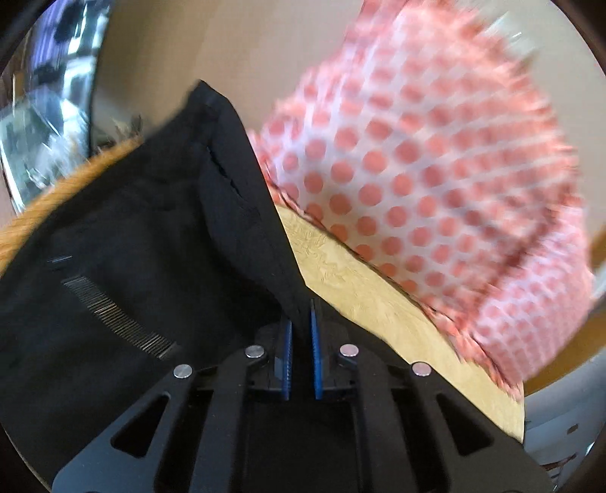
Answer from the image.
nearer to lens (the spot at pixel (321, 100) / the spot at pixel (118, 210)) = The spot at pixel (118, 210)
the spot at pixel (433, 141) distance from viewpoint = 236 mm
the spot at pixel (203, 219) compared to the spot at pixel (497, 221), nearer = The spot at pixel (203, 219)
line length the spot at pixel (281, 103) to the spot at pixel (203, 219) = 248 mm
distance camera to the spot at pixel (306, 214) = 316 mm
